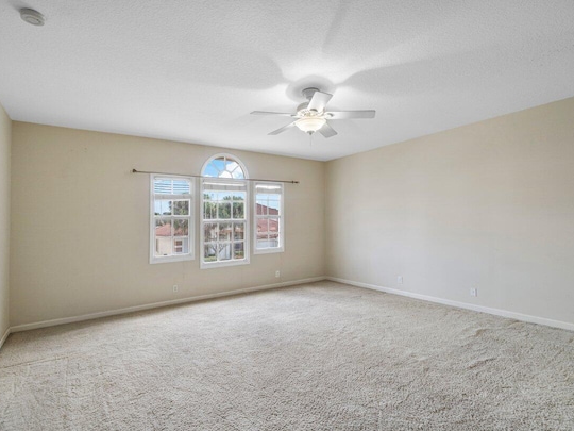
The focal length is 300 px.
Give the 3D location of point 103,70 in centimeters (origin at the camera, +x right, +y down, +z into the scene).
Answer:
(-164, -129, 263)

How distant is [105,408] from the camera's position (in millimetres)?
2143

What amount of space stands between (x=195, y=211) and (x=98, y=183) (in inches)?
58.3

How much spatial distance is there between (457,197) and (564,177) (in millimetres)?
1209

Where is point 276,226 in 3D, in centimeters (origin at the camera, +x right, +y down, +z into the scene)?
(-22, 22, 622)

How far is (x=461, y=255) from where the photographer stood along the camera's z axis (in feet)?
15.0

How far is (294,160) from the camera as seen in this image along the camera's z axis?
6.42 metres

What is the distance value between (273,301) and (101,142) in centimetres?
359

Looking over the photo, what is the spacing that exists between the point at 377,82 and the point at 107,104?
295cm

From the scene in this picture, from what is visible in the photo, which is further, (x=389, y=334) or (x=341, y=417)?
(x=389, y=334)

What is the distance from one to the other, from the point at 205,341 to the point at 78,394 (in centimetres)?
128

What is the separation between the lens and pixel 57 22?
1.98 meters

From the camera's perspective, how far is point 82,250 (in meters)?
4.10

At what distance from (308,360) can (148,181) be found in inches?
139

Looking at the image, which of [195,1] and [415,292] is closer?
[195,1]

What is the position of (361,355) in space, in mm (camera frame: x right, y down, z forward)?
(740, 1400, 3016)

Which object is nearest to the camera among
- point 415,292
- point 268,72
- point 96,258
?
point 268,72

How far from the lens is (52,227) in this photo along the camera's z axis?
390 centimetres

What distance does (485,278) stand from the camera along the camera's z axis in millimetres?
4335

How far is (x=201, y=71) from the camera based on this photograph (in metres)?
2.70

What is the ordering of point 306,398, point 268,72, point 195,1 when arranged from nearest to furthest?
point 195,1
point 306,398
point 268,72

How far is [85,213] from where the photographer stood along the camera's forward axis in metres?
4.13
